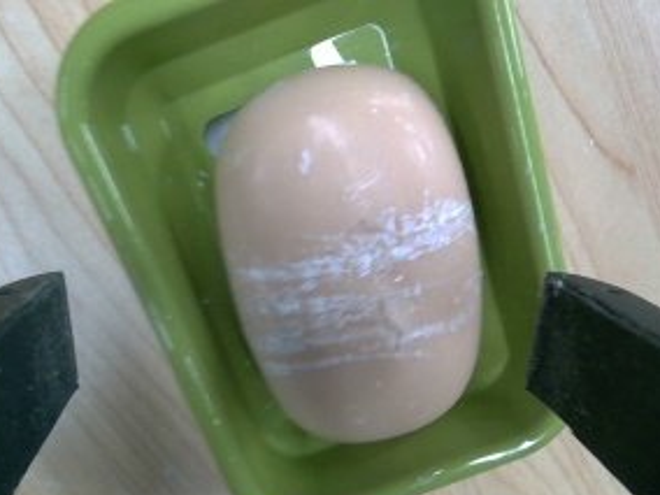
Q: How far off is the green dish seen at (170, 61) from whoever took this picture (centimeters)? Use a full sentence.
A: The green dish seen at (170, 61) has a depth from the camera of 11.9 cm.
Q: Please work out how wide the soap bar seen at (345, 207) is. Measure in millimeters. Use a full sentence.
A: The real-world width of the soap bar seen at (345, 207) is close to 55 mm.
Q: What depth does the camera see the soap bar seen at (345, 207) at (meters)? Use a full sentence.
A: Relative to the camera, the soap bar seen at (345, 207) sits at a depth of 0.104 m.
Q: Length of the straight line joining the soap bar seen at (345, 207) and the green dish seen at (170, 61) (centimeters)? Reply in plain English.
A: Straight-line distance, the soap bar seen at (345, 207) to the green dish seen at (170, 61): 5.5 cm.
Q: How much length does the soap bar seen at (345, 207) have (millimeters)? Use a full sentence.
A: Measured along its longest side, the soap bar seen at (345, 207) is about 88 mm.
